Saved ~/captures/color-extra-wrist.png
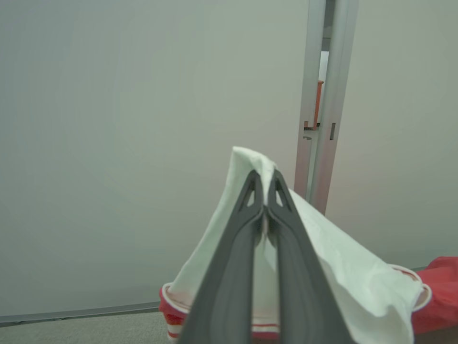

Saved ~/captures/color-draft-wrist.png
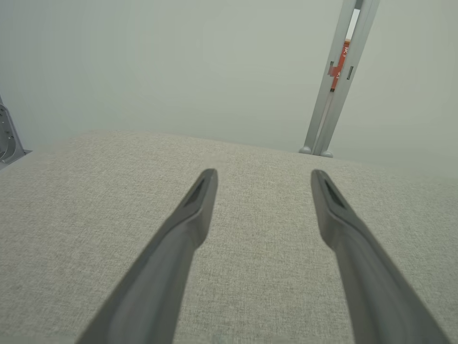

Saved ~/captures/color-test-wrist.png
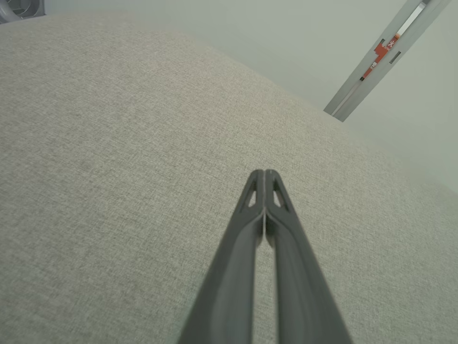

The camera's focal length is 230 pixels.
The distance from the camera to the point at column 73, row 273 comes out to 14.0 centimeters.
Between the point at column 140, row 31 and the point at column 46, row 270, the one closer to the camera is the point at column 46, row 270.
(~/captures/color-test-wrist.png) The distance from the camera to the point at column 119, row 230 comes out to 16.1 centimeters.
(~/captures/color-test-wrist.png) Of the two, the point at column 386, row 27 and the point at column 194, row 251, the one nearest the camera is the point at column 194, row 251.
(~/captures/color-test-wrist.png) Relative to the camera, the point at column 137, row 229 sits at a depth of 16.5 centimeters.
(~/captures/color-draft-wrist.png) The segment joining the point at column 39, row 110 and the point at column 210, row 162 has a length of 75.1 centimeters.
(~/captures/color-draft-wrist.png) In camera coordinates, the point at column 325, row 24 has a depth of 54.0 centimeters.
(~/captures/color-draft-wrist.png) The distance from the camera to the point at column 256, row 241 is 23.9 centimeters.
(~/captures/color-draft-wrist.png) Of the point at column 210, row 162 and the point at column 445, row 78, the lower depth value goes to the point at column 210, row 162.
